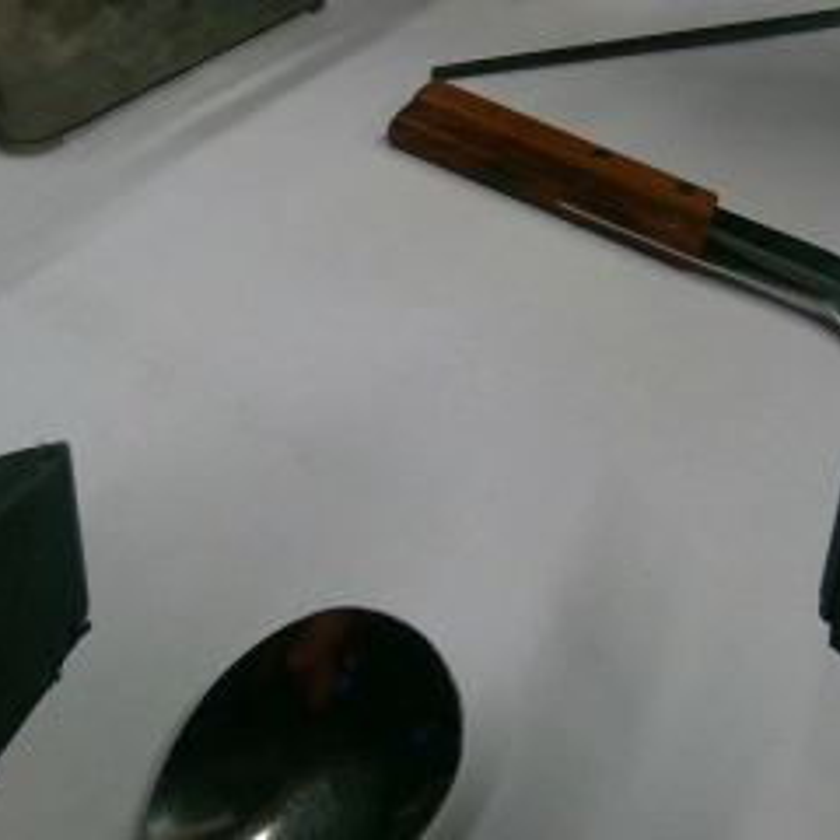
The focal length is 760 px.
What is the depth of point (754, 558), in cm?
15.6
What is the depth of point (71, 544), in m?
0.079
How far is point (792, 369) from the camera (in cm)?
19.4
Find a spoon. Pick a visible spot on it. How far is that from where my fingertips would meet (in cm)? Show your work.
Where the fingertips would meet: at (449, 470), depth: about 11.4 cm
Spoon: at (316, 754), depth: about 10.9 cm
Ahead = object depth - fingertip depth = 10.9 - 11.4 = -0.5 cm
Right of the fingertips: about -1.9 cm
Down from the fingertips: about 4.0 cm
Straight-line distance = sqrt(ahead^2 + right^2 + down^2) = sqrt((-0.5)^2 + (-1.9)^2 + 4.0^2) = 4.5 cm
